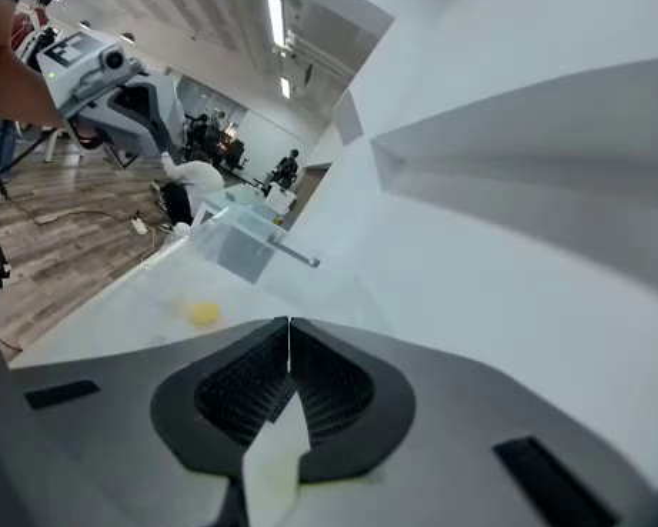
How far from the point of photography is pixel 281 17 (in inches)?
59.59

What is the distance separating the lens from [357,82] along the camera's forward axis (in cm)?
67.5

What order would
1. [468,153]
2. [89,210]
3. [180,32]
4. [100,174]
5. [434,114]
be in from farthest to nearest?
1. [180,32]
2. [100,174]
3. [89,210]
4. [468,153]
5. [434,114]

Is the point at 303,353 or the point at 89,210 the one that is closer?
the point at 303,353

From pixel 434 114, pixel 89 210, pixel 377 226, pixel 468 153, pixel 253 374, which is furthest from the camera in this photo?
pixel 89 210

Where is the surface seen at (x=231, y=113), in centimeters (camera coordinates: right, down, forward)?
(-224.6, -354.9, 402.4)

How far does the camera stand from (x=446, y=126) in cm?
39.1

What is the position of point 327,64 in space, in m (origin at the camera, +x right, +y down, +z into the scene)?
(0.087, -2.489, 2.070)

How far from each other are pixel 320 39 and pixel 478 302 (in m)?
3.25

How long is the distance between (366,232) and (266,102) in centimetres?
511.4

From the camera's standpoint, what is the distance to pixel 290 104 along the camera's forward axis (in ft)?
13.62

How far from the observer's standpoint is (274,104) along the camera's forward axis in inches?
161.44

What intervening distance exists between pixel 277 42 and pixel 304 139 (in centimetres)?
249.2

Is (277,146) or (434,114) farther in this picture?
(277,146)

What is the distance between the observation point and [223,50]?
3.23 metres

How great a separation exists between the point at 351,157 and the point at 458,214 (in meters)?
0.56

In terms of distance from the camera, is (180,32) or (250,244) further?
(180,32)

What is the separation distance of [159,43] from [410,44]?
266.11 inches

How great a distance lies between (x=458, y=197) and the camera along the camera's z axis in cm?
44.9

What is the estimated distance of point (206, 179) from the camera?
74.29 inches

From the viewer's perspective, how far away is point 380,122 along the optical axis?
2.384ft

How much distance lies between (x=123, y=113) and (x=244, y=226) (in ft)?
1.51

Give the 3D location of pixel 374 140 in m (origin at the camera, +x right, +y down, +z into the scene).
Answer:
(0.187, -0.452, 0.737)
